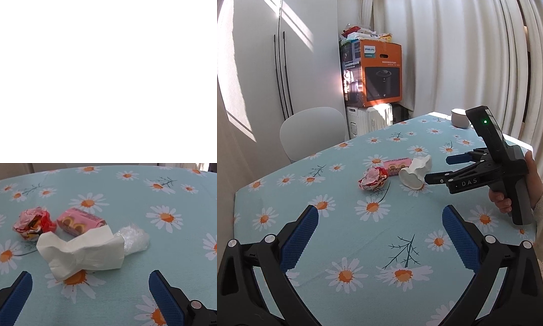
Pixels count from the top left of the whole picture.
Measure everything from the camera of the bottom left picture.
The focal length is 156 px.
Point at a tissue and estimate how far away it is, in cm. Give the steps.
Position in the image: (84, 253)
Opposite edges: (44, 258), (124, 241)
Apparent size = √((124 − 44)² + (258 − 241)²) = 82 px
Real size ≈ 7.4 cm
Distance from the camera = focal length × real size ÷ apparent size = 156 × 7.4 ÷ 82 = 14.1 cm
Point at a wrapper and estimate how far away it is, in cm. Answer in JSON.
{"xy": [33, 223], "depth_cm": 19.2}
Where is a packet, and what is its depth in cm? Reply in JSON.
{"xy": [80, 221], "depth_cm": 18.7}
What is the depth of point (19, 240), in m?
0.217
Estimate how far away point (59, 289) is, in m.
0.157
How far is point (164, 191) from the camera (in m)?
0.272
